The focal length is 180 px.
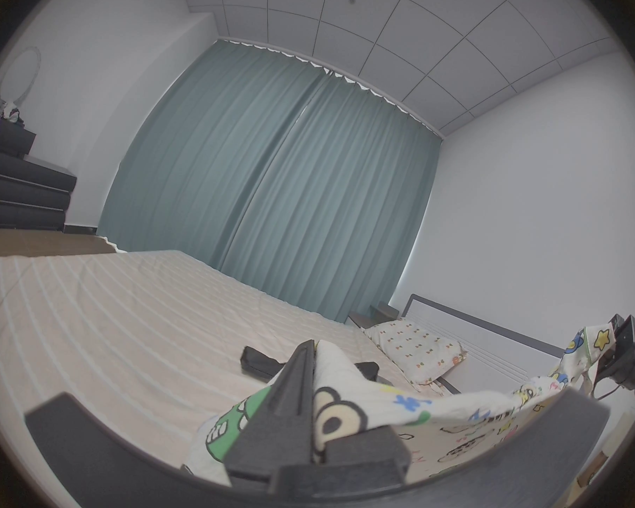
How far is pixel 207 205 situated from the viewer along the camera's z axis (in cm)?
145.2

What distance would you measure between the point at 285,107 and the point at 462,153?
6.286ft

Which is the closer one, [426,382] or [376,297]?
[426,382]

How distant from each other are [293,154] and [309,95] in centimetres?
77.6

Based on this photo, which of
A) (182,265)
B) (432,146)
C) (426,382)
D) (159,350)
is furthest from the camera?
(432,146)

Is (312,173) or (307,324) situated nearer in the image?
(307,324)

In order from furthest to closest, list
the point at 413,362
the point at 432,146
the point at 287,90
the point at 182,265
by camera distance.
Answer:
the point at 432,146 → the point at 287,90 → the point at 182,265 → the point at 413,362

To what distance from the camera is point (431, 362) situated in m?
0.815

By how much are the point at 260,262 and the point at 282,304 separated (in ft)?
1.572

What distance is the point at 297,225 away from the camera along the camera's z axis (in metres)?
1.591

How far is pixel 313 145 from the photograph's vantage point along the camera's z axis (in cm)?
157.9

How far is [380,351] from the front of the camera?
107.0 centimetres

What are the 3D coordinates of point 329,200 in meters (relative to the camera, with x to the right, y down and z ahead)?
(0.112, -0.487, 1.630)

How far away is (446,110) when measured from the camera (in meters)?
1.447

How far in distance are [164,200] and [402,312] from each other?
2491 millimetres

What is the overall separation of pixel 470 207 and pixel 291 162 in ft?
5.312

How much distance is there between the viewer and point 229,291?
1.000 meters

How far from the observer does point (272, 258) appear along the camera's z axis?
156.6 centimetres

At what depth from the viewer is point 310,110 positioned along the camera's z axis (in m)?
1.550

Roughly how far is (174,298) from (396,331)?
136.4 cm

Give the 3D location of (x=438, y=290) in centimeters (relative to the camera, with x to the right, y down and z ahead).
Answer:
(95.5, 29.3, 127.1)

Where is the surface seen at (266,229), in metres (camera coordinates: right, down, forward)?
(-0.447, -0.214, 1.549)

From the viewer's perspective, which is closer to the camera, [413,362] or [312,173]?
[413,362]
